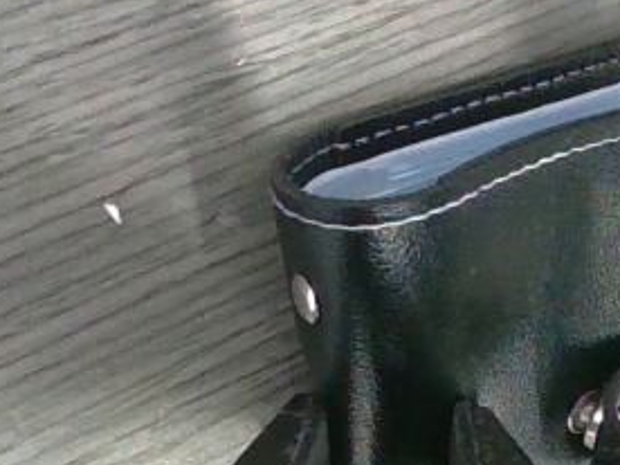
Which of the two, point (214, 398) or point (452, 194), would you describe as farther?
point (214, 398)

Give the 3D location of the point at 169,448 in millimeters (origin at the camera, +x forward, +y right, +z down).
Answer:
(144, -20, 32)

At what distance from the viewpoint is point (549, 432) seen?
0.489ft

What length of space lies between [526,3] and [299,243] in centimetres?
5.0

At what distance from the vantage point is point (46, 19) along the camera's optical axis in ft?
0.38

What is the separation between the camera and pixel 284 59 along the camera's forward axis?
0.13 metres

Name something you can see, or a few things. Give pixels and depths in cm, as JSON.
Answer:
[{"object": "card holder", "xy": [529, 243], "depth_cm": 13.2}]

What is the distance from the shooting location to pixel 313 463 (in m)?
0.13

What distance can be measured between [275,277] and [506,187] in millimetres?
36

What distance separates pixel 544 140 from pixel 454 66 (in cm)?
1.8

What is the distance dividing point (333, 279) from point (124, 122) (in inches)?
1.26

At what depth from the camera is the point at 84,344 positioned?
0.13 m

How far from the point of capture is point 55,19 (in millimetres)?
115

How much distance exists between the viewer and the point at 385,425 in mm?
133

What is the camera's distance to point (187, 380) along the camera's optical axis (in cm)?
14.1

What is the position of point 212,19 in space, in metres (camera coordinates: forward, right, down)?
(0.122, -0.012, -0.026)
